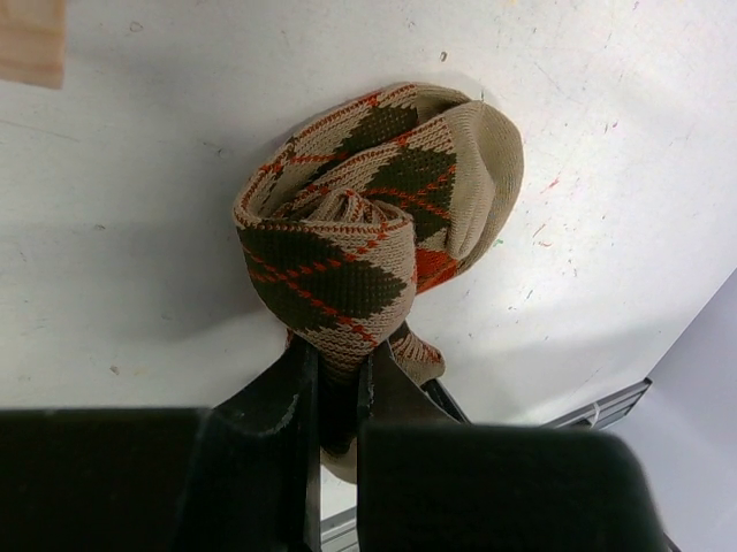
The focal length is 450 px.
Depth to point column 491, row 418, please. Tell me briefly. Point column 491, row 418 lies at roughly 366 mm from the camera.
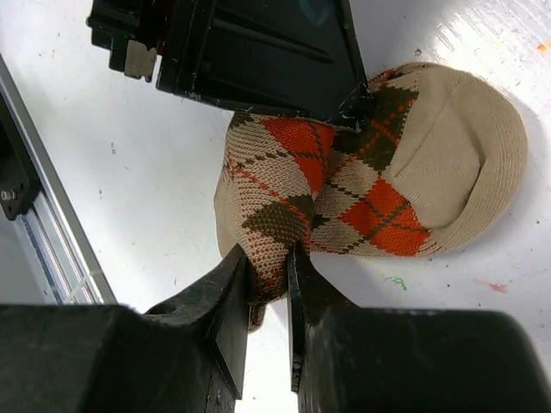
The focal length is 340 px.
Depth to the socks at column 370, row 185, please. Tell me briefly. The socks at column 370, row 185 lies at roughly 144 mm from the camera.
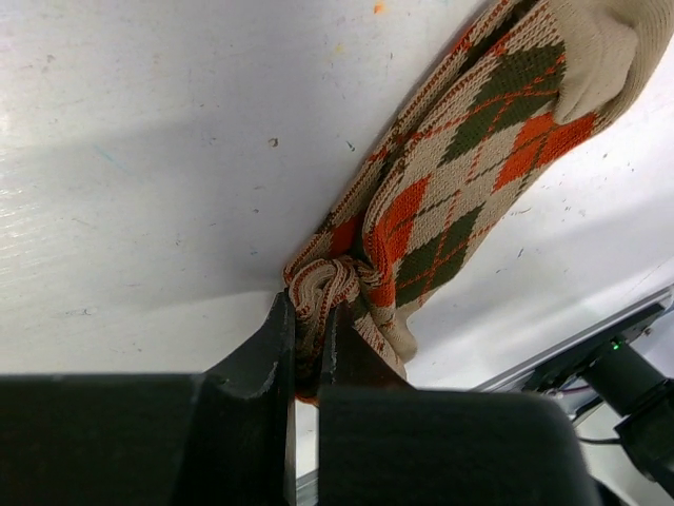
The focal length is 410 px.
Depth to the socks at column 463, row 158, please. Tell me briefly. The socks at column 463, row 158 lies at roughly 140 mm from the camera.
